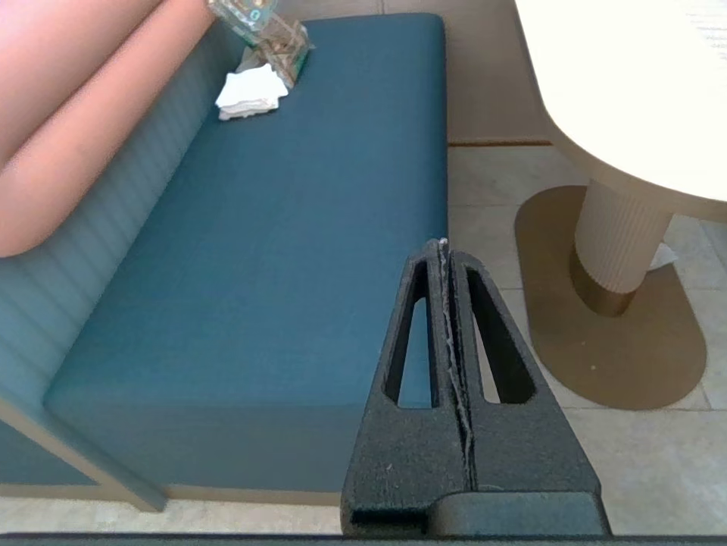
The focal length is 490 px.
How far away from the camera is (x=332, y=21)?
1.311m

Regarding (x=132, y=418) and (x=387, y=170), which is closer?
(x=132, y=418)

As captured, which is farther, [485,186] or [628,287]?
[485,186]

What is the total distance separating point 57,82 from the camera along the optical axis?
607mm

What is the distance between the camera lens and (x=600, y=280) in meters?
1.114

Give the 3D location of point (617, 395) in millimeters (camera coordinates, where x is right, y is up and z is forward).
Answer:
(545, -262, 1026)

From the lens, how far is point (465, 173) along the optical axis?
158.2 centimetres

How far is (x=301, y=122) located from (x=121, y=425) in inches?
24.38

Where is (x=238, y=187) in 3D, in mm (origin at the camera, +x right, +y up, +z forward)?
(-207, 143, 850)

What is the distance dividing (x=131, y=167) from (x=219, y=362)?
1.259ft

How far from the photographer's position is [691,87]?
17.33 inches

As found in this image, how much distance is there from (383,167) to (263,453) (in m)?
0.483

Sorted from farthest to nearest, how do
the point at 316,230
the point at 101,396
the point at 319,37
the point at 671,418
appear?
the point at 319,37 > the point at 671,418 > the point at 316,230 > the point at 101,396

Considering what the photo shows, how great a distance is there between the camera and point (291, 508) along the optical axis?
35.74 inches

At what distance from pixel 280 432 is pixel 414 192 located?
0.409 metres

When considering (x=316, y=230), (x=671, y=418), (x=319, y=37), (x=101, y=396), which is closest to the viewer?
(x=101, y=396)

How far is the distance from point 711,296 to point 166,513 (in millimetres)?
1316

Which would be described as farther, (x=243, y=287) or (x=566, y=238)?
(x=566, y=238)

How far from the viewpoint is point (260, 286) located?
682 mm

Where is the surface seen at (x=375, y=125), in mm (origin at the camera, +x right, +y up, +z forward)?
(24, 277, 937)

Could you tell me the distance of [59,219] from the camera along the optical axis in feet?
1.962

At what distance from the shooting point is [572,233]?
134.9 cm

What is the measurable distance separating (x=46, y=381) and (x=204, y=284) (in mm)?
211
